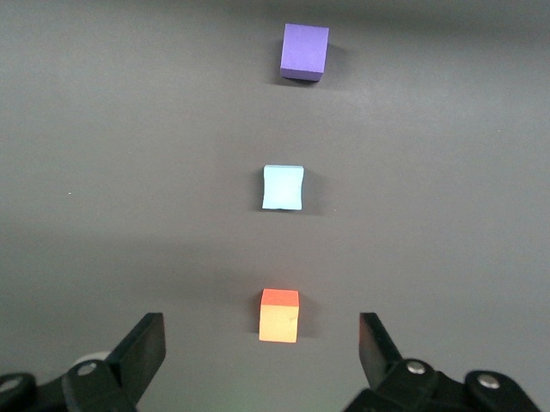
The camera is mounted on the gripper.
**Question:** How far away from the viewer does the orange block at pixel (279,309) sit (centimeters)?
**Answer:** Approximately 53.1cm.

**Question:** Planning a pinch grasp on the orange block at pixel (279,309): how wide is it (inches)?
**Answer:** Approximately 2.3in.

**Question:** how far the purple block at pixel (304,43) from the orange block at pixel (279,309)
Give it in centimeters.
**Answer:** Approximately 40.0cm.

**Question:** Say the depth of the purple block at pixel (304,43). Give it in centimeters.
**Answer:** Approximately 46.2cm.

